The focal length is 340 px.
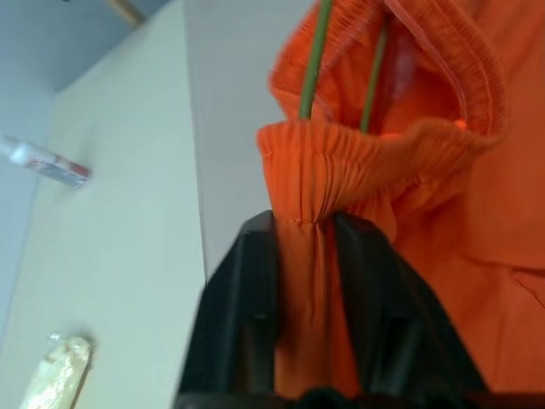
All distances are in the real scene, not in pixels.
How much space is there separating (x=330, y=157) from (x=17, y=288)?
0.595 m

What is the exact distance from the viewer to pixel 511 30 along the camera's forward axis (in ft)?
0.770

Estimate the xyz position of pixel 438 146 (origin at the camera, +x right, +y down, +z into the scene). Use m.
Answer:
(0.051, -0.018, 0.104)

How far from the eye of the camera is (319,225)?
87 millimetres

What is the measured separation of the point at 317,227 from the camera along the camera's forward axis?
3.39 inches

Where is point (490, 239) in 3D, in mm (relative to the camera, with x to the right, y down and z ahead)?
(122, 19, 187)

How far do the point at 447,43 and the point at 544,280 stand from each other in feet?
0.437

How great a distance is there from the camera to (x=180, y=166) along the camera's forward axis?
16.03 inches

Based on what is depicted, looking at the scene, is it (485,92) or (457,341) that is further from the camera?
(485,92)

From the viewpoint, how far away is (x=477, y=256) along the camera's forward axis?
0.605 ft

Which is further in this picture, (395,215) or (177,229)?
(177,229)

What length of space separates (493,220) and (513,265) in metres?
0.029

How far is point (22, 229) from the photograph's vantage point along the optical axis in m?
0.546

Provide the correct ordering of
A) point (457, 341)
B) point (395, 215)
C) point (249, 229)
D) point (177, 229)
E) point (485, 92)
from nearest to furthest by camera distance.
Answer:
1. point (457, 341)
2. point (249, 229)
3. point (485, 92)
4. point (395, 215)
5. point (177, 229)

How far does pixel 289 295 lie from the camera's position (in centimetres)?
8.0

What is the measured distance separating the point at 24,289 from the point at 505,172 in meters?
0.602

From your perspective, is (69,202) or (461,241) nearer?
(461,241)

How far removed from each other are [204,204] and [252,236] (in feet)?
0.941

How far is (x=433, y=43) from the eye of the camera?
11.2 cm

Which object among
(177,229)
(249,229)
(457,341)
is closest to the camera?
(457,341)

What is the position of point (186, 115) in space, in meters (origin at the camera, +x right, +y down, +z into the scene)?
(-0.111, -0.118, 0.440)

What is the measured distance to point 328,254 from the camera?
0.287 feet
